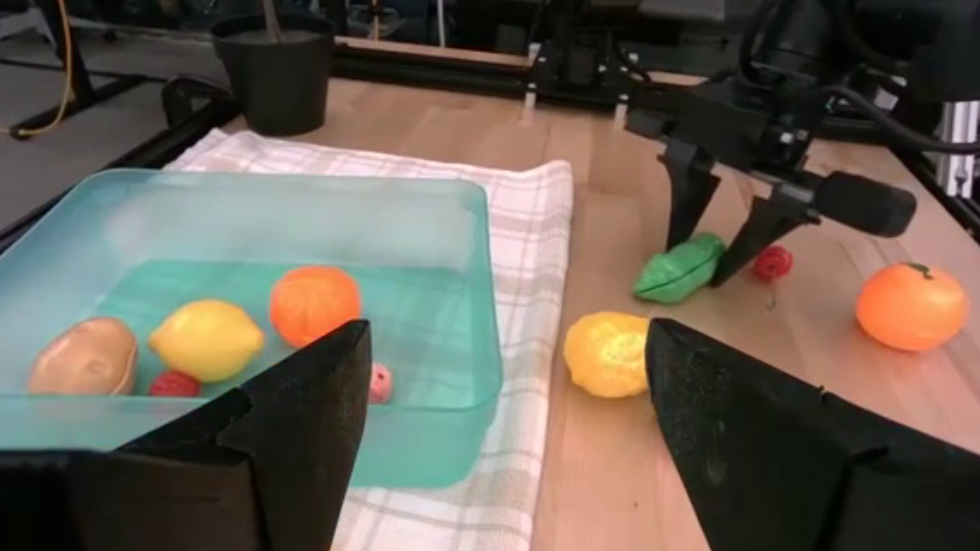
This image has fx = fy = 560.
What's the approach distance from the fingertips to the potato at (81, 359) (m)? Roughly 0.131 meters.
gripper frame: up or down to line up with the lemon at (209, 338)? Move down.
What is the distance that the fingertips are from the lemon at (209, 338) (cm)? Looks like 22.0 centimeters.
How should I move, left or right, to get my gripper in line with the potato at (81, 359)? For the potato at (81, 359), it's left.
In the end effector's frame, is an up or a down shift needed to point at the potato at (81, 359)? It's down in the gripper's frame.
